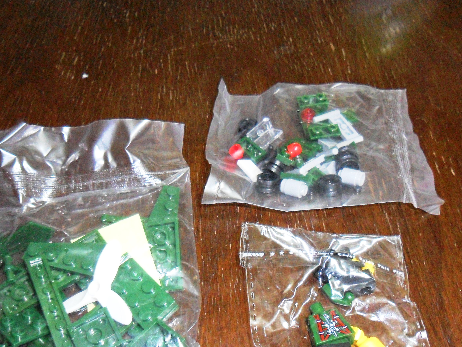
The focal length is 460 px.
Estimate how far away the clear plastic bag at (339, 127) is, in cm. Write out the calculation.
Endpoints: (202, 197), (443, 201)
Real size ~ 12.3 cm
Size in the image = sqrt((443 - 202)**2 + (201 - 197)**2) = 241 px
Depth = focal length * real size / size in the image = 460 * 12.3 / 241 = 23.5 cm
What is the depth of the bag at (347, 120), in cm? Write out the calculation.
Endpoints: (202, 197), (443, 202)
Real size ~ 12.3 cm
Size in the image = sqrt((443 - 202)**2 + (202 - 197)**2) = 241 px
Depth = focal length * real size / size in the image = 460 * 12.3 / 241 = 23.5 cm
